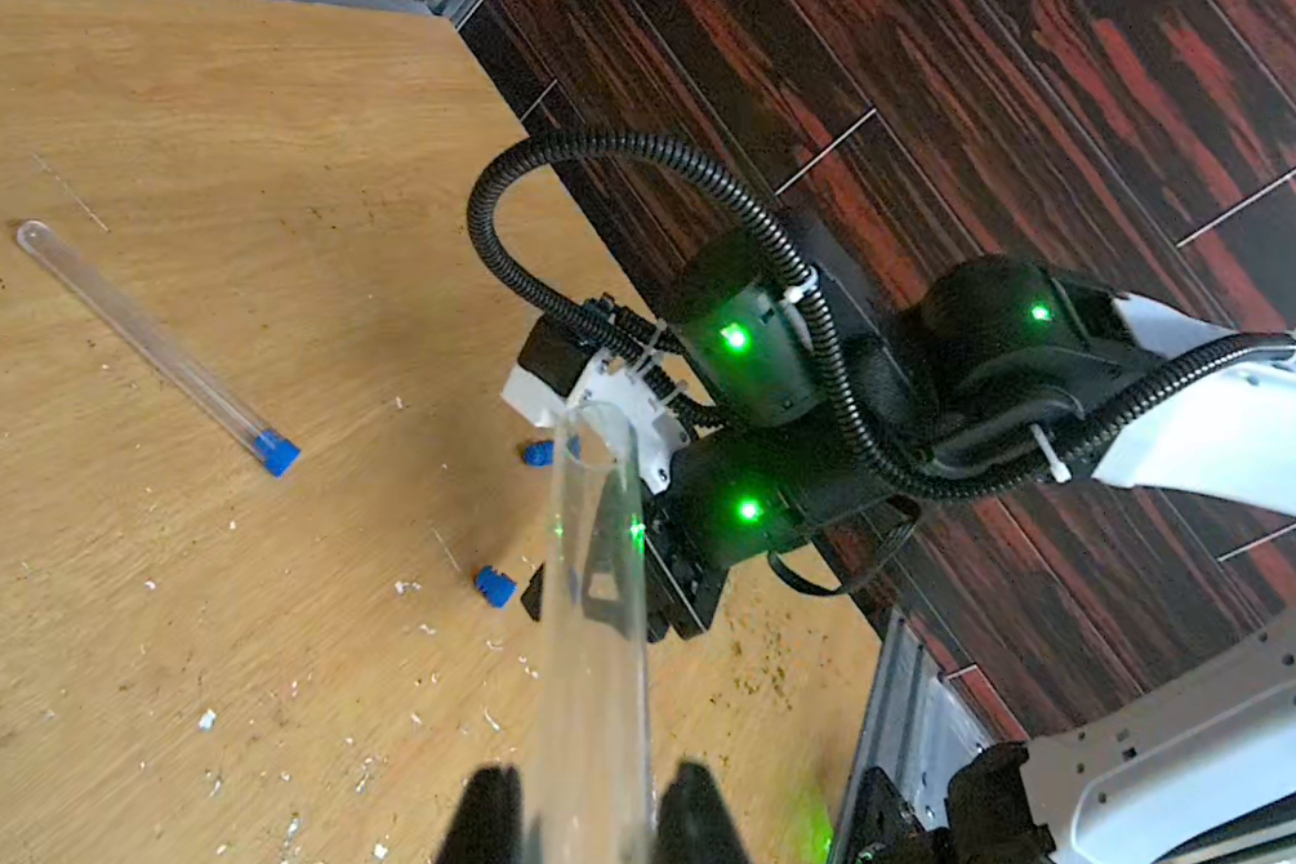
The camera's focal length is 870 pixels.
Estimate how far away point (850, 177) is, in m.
0.769
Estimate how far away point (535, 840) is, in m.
0.086
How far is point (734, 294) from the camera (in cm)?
31.7
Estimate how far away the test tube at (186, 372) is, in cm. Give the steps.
True size ~ 16.5 cm
Opposite edges: (23, 223), (291, 467)
Size in pixels = sqrt((291 - 23)**2 + (467 - 223)**2) = 362 px
Distance from the camera = focal length * true size / size in pixels = 870 * 16.5 / 362 = 39.7 cm
